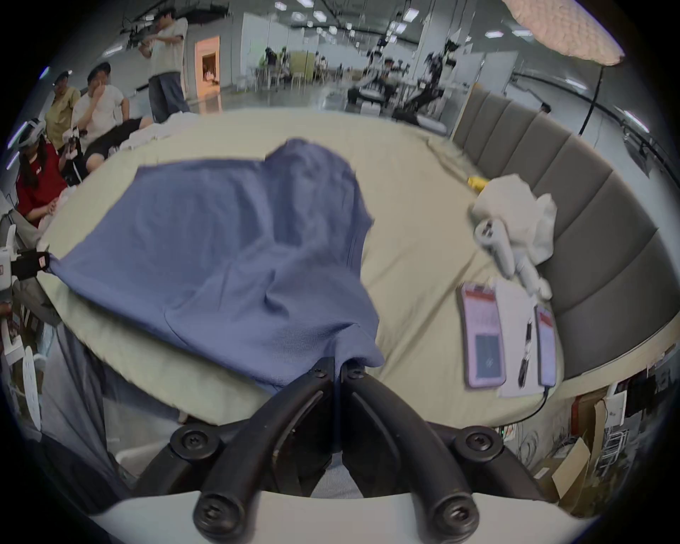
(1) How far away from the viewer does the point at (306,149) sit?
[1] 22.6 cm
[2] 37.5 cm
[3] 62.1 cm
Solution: 2
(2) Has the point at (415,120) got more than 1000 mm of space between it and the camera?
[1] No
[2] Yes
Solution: 2
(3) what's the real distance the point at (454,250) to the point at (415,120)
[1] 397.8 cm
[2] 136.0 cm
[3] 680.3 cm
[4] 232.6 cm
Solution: 4
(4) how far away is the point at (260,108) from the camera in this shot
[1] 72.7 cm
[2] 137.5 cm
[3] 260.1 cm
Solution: 1
